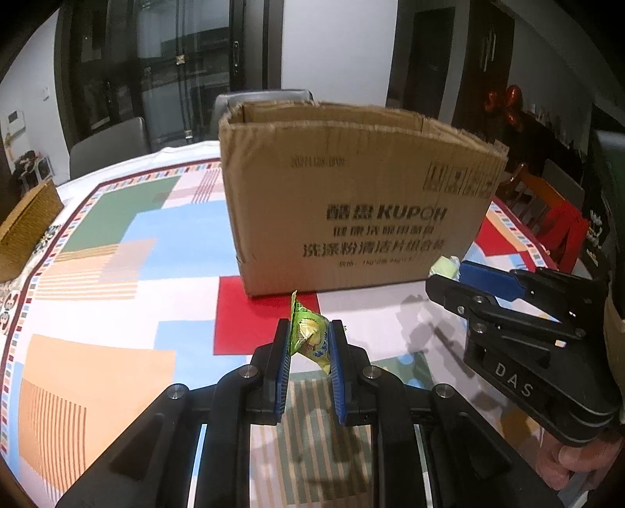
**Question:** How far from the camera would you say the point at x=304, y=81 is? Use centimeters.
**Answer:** approximately 98.6 cm

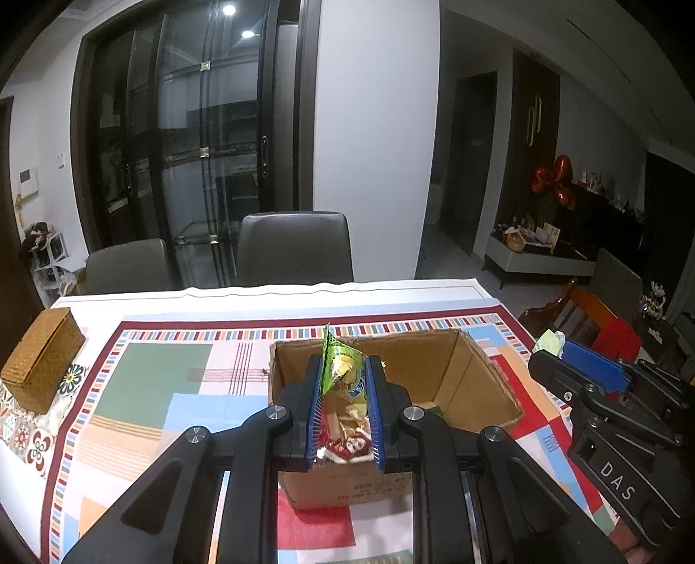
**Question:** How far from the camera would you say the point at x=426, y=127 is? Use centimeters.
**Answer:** approximately 108.3 cm

